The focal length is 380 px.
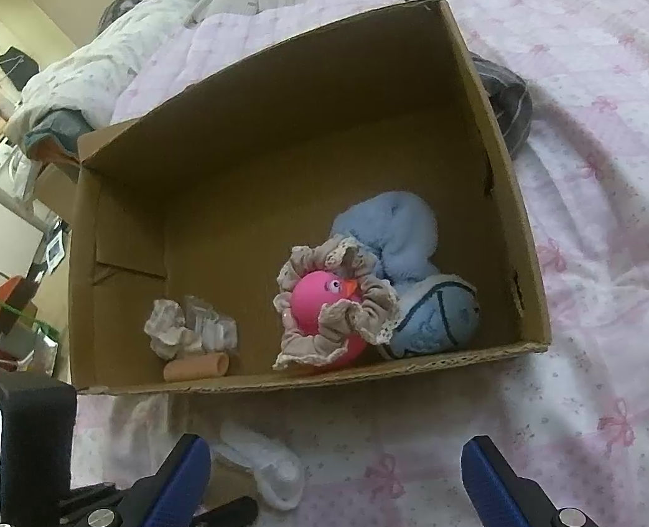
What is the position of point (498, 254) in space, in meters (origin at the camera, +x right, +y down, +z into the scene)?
(0.104, -0.009, 0.215)

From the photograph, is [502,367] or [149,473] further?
[149,473]

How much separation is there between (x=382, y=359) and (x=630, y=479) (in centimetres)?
15.0

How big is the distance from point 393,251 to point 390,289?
0.050 m

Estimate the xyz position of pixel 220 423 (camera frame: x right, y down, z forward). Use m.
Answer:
(-0.074, 0.109, 0.243)

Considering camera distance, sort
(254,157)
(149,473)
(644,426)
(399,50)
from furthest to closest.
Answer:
(254,157), (149,473), (399,50), (644,426)

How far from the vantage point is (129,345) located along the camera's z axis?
0.895 feet

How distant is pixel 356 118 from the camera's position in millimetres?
272

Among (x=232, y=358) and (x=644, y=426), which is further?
(x=232, y=358)

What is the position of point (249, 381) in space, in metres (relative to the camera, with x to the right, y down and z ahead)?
(-0.035, 0.054, 0.171)

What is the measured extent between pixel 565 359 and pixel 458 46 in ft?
0.551

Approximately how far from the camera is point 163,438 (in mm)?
253

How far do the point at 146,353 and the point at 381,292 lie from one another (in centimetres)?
21.4

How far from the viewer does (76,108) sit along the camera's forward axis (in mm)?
512

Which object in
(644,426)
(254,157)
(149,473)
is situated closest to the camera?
(644,426)

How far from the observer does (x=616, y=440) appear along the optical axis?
132mm

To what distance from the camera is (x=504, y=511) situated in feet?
0.229

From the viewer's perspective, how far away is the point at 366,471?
18.6 centimetres

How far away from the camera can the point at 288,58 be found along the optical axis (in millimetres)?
207

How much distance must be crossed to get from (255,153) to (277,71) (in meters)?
0.095

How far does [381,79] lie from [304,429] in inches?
8.97

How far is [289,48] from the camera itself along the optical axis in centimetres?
19.9

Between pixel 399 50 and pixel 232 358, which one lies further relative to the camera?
pixel 232 358
